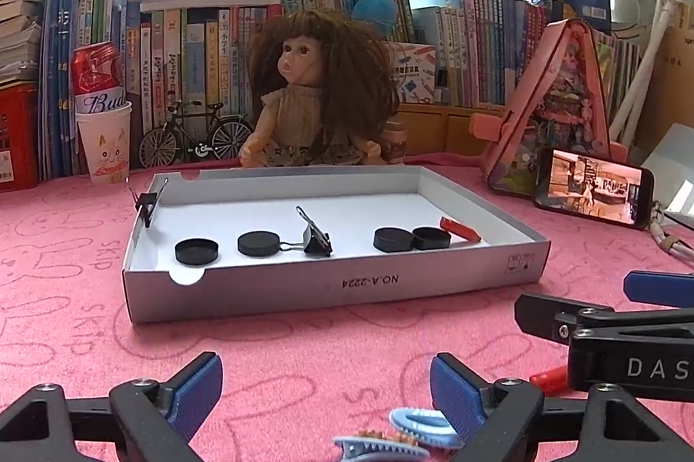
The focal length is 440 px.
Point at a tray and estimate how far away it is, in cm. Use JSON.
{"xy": [349, 202], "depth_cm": 46.7}
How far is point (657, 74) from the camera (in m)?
0.649
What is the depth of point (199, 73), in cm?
59.6
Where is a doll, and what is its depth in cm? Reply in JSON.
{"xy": [324, 88], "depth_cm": 52.7}
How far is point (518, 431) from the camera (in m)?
0.075
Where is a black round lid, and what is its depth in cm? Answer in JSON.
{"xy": [258, 242], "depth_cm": 34.0}
